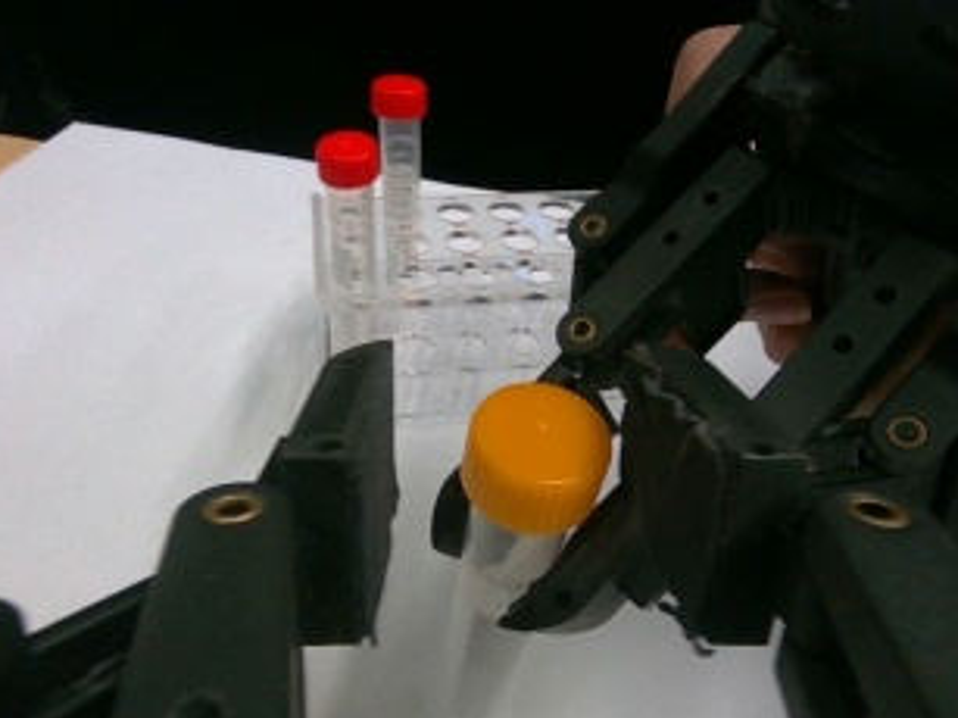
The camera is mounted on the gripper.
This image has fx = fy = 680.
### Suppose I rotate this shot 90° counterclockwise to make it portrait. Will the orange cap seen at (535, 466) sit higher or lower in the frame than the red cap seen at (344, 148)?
higher

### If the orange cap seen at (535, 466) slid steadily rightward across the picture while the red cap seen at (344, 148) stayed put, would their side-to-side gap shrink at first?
no

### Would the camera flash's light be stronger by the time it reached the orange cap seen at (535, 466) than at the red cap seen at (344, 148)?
yes

